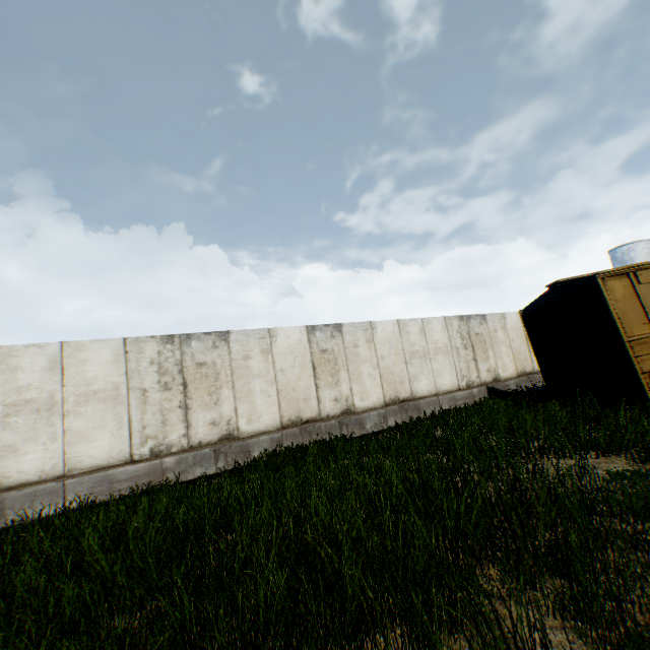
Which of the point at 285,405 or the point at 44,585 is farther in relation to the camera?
the point at 285,405

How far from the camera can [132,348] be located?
8.02m

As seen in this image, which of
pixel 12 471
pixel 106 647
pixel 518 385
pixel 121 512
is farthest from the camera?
pixel 518 385

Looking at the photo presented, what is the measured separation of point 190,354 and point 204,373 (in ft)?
1.99

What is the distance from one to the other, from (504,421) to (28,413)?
10981 millimetres

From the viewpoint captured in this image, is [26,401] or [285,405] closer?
[26,401]

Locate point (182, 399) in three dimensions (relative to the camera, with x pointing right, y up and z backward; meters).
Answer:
(-3.63, -1.90, -8.27)

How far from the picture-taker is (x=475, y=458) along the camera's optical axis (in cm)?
575

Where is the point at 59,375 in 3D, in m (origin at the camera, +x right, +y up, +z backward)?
(-5.95, -1.13, -7.28)

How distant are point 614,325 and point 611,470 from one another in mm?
4196

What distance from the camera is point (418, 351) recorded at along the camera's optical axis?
12.1 metres

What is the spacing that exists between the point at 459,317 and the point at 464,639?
12.2m

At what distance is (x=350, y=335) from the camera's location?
430 inches

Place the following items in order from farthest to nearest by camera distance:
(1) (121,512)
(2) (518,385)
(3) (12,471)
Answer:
1. (2) (518,385)
2. (3) (12,471)
3. (1) (121,512)

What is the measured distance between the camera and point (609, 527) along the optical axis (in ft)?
11.2

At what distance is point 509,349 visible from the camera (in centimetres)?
1448

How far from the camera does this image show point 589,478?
4598 mm

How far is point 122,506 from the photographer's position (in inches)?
227

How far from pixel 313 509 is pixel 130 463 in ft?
18.0

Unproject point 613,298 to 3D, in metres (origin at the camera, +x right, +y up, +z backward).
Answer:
(7.06, 0.66, -7.94)

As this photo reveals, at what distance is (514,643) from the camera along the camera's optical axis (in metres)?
2.19

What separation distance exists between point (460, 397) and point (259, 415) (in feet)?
25.8

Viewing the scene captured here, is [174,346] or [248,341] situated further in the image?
[248,341]
